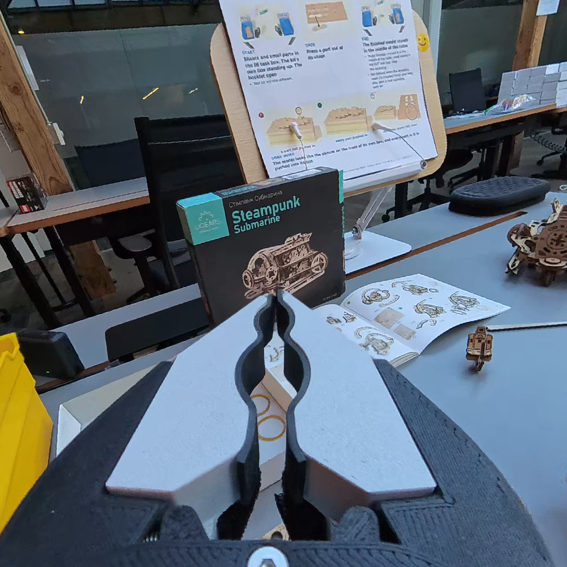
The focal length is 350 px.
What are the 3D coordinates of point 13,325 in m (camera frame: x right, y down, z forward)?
(-1.894, 0.311, 2.395)

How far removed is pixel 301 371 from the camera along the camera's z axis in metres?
0.10

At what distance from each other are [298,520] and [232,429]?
0.631 feet

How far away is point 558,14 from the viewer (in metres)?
5.38

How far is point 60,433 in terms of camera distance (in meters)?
0.28

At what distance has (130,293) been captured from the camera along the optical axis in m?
2.56

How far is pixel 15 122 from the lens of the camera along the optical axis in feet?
7.05

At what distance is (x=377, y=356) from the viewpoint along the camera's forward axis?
354 millimetres

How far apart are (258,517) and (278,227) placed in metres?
0.30

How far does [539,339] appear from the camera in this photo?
1.181ft

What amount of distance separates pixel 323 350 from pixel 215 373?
3.1cm

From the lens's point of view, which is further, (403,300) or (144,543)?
(403,300)

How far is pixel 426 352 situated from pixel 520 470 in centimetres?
14.4

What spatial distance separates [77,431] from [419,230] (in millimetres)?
659

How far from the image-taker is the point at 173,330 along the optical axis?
0.48m

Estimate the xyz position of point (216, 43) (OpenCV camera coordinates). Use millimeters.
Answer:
(-81, -282, 457)

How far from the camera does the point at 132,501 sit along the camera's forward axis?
0.191 ft

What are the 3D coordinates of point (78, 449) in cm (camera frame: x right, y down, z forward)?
(-4.3, 3.5, 6.8)

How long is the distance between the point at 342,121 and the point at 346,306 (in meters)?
0.26
